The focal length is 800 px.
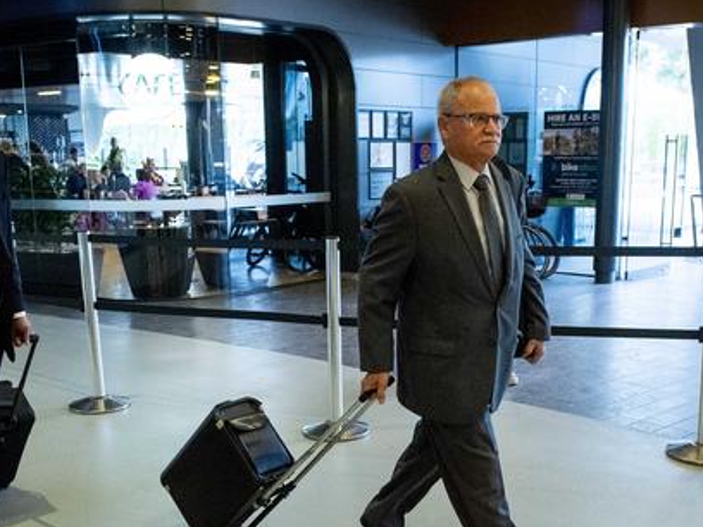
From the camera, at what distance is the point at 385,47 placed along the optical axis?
10072 mm

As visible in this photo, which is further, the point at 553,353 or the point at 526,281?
the point at 553,353

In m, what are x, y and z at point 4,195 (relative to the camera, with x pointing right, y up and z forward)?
(-1.23, 0.24, 2.77)

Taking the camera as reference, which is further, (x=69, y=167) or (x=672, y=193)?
(x=672, y=193)

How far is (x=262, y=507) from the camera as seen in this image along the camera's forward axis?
2.92 m

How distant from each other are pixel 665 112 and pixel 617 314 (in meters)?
4.20

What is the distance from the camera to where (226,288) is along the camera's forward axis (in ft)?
29.2

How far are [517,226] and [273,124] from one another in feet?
27.2

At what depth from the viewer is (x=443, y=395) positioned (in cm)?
231

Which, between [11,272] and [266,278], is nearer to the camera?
[11,272]

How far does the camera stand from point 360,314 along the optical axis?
2.41 meters

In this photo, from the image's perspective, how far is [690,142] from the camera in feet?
35.8

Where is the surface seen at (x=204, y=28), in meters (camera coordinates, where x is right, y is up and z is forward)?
(-1.49, 2.37, 8.04)

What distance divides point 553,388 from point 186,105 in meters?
4.82

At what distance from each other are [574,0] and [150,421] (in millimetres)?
7437

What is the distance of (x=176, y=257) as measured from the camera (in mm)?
8368

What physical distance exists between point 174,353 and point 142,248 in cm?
259

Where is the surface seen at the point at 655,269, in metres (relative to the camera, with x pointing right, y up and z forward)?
(3.74, -0.08, 10.33)

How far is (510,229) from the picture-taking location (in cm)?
240

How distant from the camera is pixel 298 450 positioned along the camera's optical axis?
3987mm

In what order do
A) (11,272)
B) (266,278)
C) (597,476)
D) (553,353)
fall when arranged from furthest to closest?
(266,278) > (553,353) > (597,476) > (11,272)

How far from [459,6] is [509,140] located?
1.88m

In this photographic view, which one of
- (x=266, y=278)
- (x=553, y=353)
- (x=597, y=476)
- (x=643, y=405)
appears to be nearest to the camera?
(x=597, y=476)
